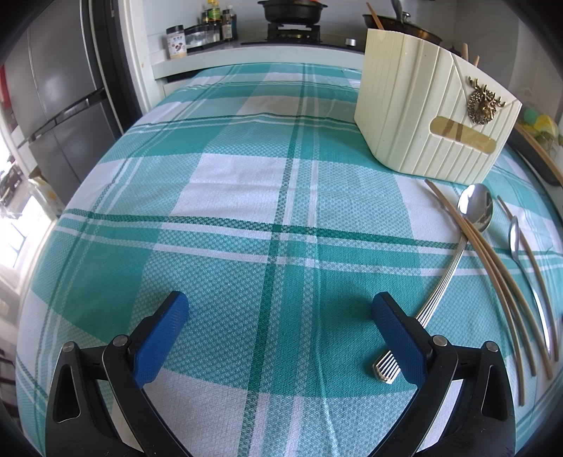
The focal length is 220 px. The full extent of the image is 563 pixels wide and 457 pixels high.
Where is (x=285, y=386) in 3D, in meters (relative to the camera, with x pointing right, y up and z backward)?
(0.003, -0.073, -0.084)

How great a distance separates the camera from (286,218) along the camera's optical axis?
0.143m

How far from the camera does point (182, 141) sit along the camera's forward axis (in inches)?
8.18

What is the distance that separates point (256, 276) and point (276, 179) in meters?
0.081

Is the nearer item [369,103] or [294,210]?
[294,210]

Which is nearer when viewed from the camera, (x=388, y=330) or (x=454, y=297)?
(x=388, y=330)

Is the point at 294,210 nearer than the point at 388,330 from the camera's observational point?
No

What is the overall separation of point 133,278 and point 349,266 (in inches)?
5.36

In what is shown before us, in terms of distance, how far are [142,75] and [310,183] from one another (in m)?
0.605

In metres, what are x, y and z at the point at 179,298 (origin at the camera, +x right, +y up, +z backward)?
(-0.050, -0.033, -0.098)

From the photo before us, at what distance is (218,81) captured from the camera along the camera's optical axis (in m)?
0.360

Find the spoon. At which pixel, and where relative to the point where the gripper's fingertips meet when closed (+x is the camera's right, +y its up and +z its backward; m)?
[457,256], offset (0.133, 0.017, 0.009)

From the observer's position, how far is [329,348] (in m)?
0.095

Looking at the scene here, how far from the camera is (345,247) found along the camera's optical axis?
130 mm

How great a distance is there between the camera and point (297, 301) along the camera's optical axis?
0.362ft

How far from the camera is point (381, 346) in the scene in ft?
0.310

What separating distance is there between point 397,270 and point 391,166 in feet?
0.344

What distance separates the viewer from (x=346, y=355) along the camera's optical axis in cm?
9.3
